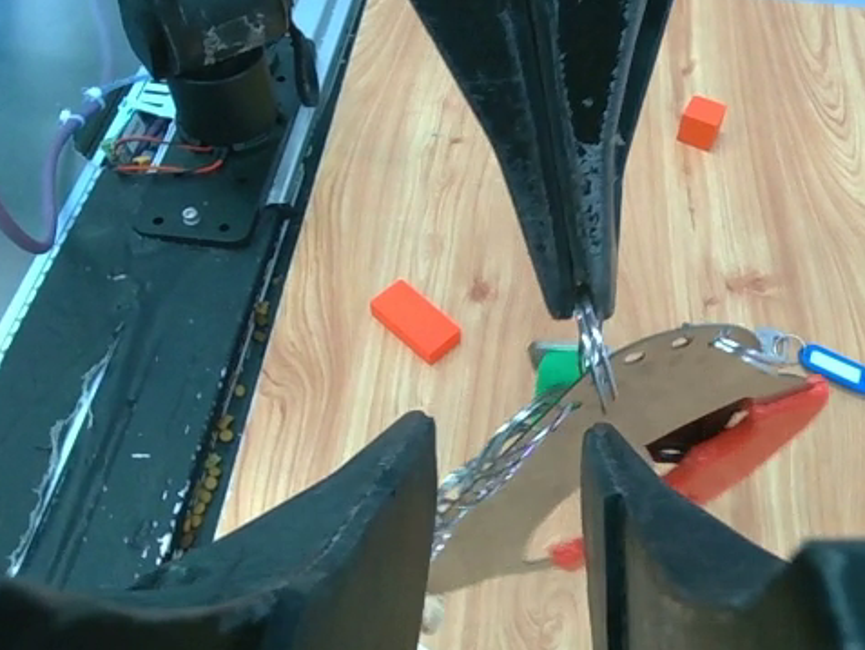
If the image centre were the origin and the x-axis pointed left, would the small orange cube seen at (702,120)'s x value be positive or negative?
[A] positive [B] negative
Answer:
B
If the camera image were mistakenly flipped horizontally, would the dark jagged strip seen at (697,431) appear to the left or right of the gripper?
[A] right [B] left
Answer:
B
Where should a highlight box go to cover the small orange cube seen at (702,120), left or right?
[A] left [B] right
Answer:
B
Rotating the picture 90 degrees counterclockwise, which would sit farther right, the dark jagged strip seen at (697,431) or the small orange cube seen at (702,120)?
[A] the small orange cube [B] the dark jagged strip
Answer:
B
